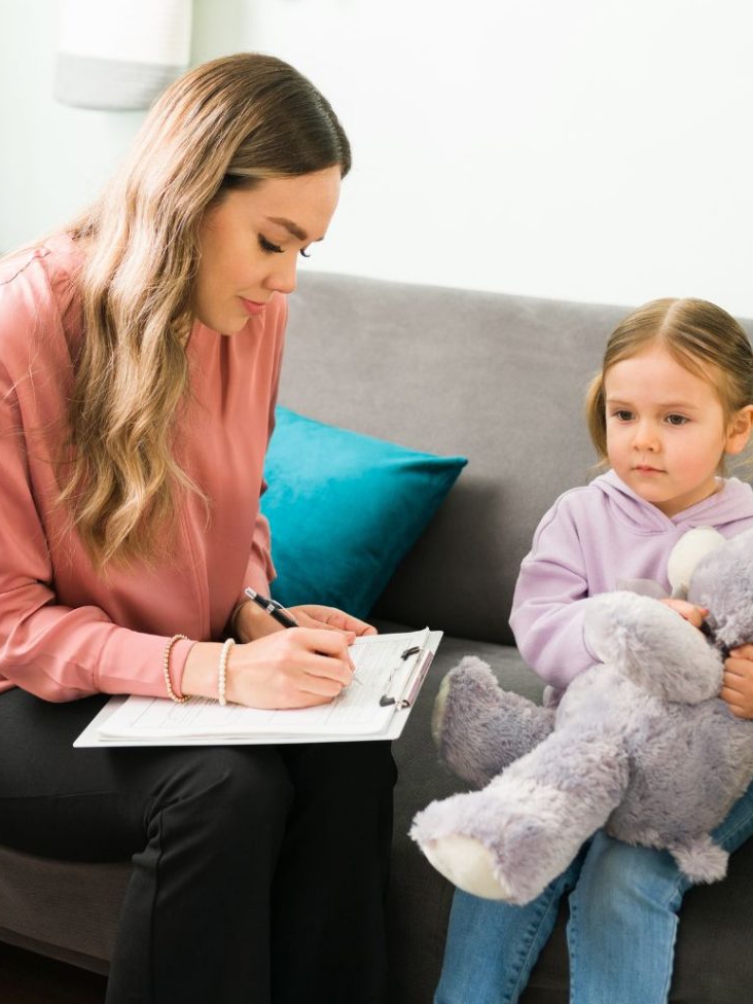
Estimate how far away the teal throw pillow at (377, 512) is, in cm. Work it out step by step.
Edges: (275, 415), (464, 468)
True span ~ 27.8 cm
Apparent span = sqrt((464 - 275)**2 + (468 - 415)**2) = 196 px
Focal length ~ 1400 px
Distance from the camera = focal length * true span / apparent span = 1400 * 27.8 / 196 = 198.6 cm
